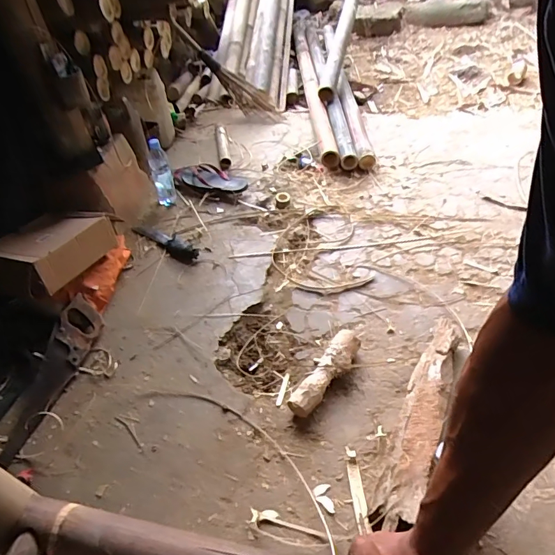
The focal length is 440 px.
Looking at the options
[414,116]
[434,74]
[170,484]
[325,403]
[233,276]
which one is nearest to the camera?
[170,484]

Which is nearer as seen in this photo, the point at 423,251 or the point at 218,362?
the point at 218,362

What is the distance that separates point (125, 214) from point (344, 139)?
0.878m

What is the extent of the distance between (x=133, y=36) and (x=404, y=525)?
154.9 centimetres

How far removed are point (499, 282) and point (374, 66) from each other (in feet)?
5.448

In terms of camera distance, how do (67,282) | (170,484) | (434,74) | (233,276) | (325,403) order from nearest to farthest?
(170,484) → (325,403) → (67,282) → (233,276) → (434,74)

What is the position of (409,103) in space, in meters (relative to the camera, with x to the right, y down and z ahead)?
(0.667, -0.876, 2.228)

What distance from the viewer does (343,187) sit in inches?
64.81

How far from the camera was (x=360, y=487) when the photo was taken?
911mm

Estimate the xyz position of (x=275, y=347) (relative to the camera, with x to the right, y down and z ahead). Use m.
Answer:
(-0.004, 0.189, 1.188)

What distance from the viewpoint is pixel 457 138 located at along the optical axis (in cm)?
186.3

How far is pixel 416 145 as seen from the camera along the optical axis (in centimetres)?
184.5

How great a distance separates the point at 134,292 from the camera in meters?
1.280

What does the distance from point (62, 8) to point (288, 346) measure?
1054 millimetres

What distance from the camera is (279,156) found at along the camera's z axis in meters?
1.767

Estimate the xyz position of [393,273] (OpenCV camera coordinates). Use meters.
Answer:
(0.351, -0.012, 1.331)

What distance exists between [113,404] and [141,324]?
0.759 ft

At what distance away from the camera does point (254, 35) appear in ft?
7.576

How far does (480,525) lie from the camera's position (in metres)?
0.373

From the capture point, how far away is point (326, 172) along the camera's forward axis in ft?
5.563

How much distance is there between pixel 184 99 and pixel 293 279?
3.816ft

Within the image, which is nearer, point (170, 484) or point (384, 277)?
point (170, 484)

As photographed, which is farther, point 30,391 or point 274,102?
point 274,102
